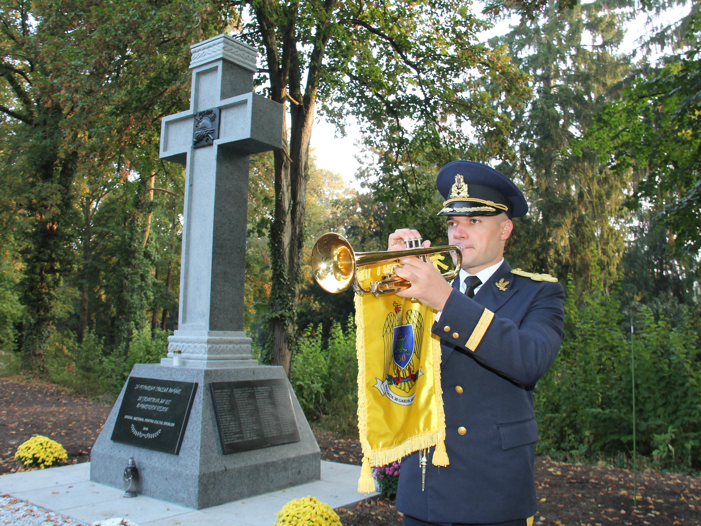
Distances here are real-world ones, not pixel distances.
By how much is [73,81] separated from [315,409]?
721cm

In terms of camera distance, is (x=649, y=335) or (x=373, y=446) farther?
(x=649, y=335)

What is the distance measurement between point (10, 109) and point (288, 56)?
1516 cm

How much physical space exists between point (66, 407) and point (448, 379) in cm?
1105

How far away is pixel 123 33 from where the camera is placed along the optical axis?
9.20 metres

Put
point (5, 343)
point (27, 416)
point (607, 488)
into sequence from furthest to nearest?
point (5, 343)
point (27, 416)
point (607, 488)

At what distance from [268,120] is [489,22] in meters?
7.64

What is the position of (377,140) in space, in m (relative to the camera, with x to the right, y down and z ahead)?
(0.63, -2.81, 12.52)

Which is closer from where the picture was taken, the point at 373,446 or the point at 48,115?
the point at 373,446

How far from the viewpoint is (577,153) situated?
15.0 metres

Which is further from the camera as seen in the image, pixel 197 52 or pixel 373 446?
pixel 197 52

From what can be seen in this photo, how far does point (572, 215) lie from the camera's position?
69.1 ft

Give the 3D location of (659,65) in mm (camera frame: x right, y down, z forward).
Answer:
(11639, -7410, 20371)

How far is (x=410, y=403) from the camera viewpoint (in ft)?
7.13

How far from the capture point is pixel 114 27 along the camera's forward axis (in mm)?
9231

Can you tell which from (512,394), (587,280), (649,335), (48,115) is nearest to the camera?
(512,394)

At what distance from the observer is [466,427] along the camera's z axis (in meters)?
2.07

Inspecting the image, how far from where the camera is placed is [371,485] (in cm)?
222

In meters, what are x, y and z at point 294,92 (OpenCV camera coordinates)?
(-1.12, -3.41, 10.91)

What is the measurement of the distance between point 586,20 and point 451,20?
54.8ft

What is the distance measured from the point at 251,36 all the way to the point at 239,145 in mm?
6539

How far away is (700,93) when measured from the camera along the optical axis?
26.4 ft

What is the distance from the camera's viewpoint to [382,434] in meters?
2.17
